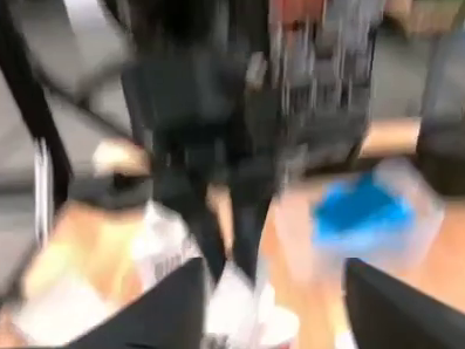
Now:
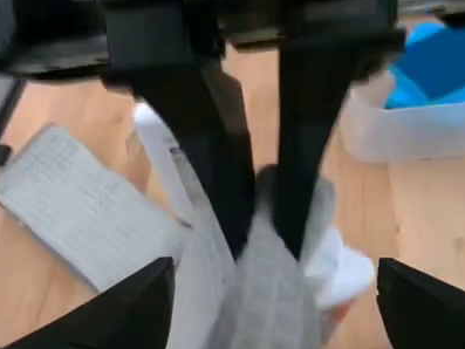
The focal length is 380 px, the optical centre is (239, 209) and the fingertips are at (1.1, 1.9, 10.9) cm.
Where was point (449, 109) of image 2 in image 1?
[357, 241]
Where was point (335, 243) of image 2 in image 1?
[270, 299]
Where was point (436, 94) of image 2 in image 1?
[344, 229]
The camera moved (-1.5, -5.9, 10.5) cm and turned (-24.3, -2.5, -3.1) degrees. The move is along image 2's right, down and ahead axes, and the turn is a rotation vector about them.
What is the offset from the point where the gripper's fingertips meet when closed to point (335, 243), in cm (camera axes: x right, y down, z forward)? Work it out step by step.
Same point in image 1: (270, 299)
Lens distortion: small
Without the rotation = (270, 299) rotated by (24.3, 2.5, 3.1) degrees = (286, 137)
Parallax in y = 137 - 243 = -106 px
Pixels from centre = 137 - 209 = -72 px
Depth = (focal length * move down - pixels from centre * move ahead) / parallax = (380 * (-5.9) - (-72) * 10.5) / (-106) = (-2242 - (-756)) / (-106) = -1486 / (-106) = 14.0 cm
Right of the camera = (x - centre x) * depth / focal length = (335 - 239) * 14.0 / 380 = 3.5 cm
Down from the camera = (y - centre y) * depth / focal length = (243 - 209) * 14.0 / 380 = 1.3 cm
Offset = (right, down, depth) - fingertips = (3.5, 1.3, 14.0) - (1.1, 1.9, 10.9) = (2.4, -0.6, 3.1) cm
Between the fingers? no
